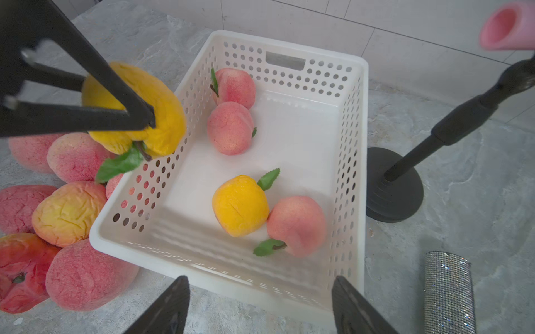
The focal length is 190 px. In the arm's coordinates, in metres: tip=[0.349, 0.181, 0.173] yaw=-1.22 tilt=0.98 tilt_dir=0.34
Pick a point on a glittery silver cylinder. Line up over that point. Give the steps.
Glittery silver cylinder: pixel (448, 297)
Spot straight below the gripper: (259, 286)
Offset right in the image: about 0.207 m
Offset up in the image: about -0.008 m
Image right, in the arm's axes = (cos(yaw), sin(yaw)) = (cos(-1.22), sin(-1.22)) = (0.344, -0.939)
Image up, in the arm's axes = (-sin(yaw), cos(yaw)) = (0.939, 0.344)
Move = offset right * image right + offset up * image up = 0.207 * (0.344, -0.939) + (-0.008) * (0.939, 0.344) = (0.064, -0.197) m
New position = tip + move = (0.349, 0.181) + (0.064, -0.197) = (0.413, -0.016) m
Length of the move = sqrt(0.064^2 + (-0.197)^2) = 0.207 m
Lined up to begin with (within 0.02 m)? 0.207 >= 0.02, so no
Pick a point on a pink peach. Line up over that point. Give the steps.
Pink peach: pixel (296, 219)
Spot straight below the gripper: (259, 286)
Offset right in the image: about 0.040 m
Offset up in the image: about 0.060 m
Image right, in the arm's axes = (cos(yaw), sin(yaw)) = (cos(-1.22), sin(-1.22)) = (0.344, -0.939)
Image up, in the arm's axes = (-sin(yaw), cos(yaw)) = (0.939, 0.344)
Move = offset right * image right + offset up * image up = 0.040 * (0.344, -0.939) + 0.060 * (0.939, 0.344) = (0.070, -0.017) m
New position = tip + move = (0.349, 0.181) + (0.070, -0.017) = (0.419, 0.164) m
Length of the move = sqrt(0.070^2 + (-0.017)^2) = 0.072 m
Lined up to begin with (within 0.02 m)? 0.072 >= 0.02, so no
